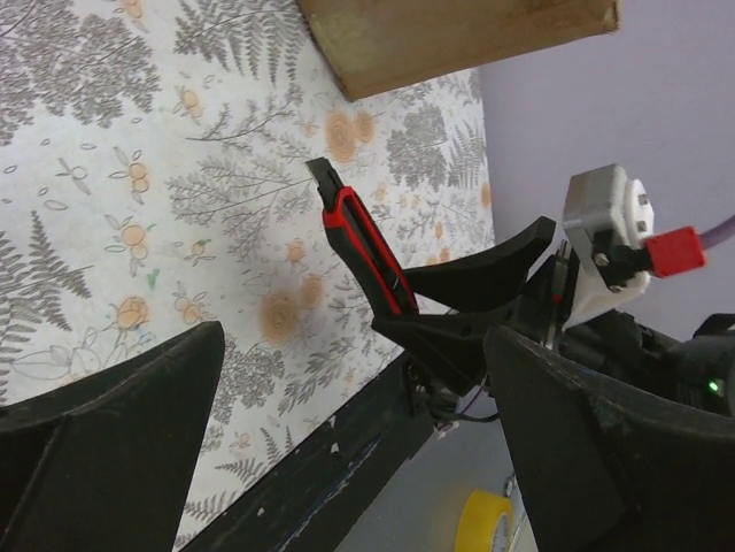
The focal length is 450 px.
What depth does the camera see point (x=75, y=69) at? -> 227 mm.
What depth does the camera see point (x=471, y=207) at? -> 657 mm.
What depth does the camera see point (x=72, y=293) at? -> 229 mm.
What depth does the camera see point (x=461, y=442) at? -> 648 mm.
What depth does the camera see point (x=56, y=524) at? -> 70 mm.
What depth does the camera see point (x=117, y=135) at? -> 245 mm.
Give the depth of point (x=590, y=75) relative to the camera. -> 630 mm.
